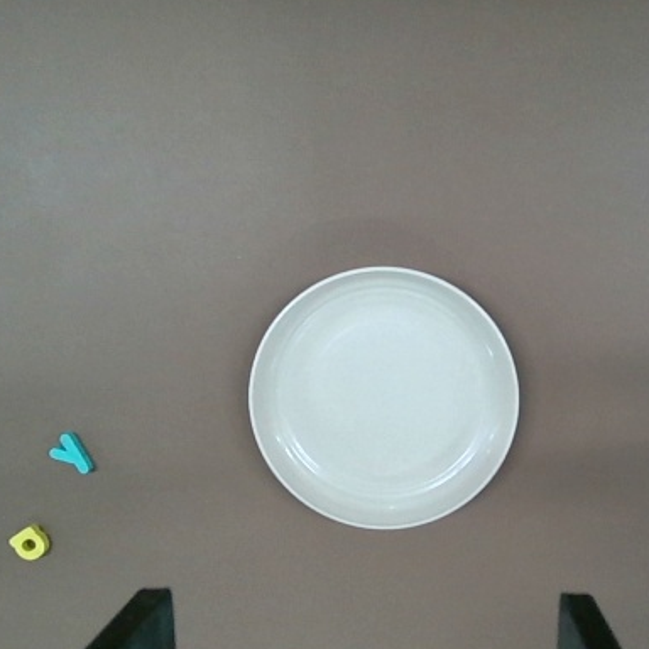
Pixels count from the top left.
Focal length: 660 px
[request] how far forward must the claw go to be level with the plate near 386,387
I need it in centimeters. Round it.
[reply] 34
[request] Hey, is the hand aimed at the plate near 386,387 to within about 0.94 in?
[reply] Yes.
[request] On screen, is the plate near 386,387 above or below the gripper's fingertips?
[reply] Above.
